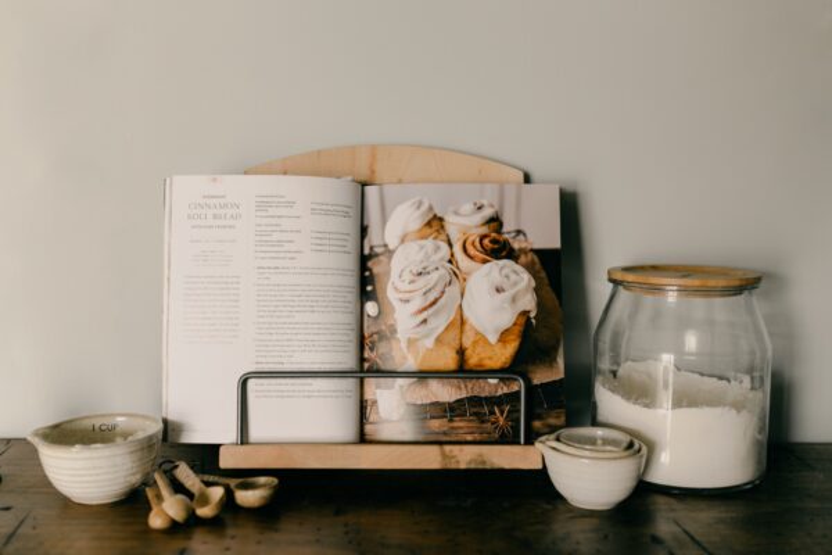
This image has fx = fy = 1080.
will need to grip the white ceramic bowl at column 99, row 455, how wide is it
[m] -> 0.105 metres
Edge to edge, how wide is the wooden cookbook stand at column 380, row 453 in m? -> 0.299 metres
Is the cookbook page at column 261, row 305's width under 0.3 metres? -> yes
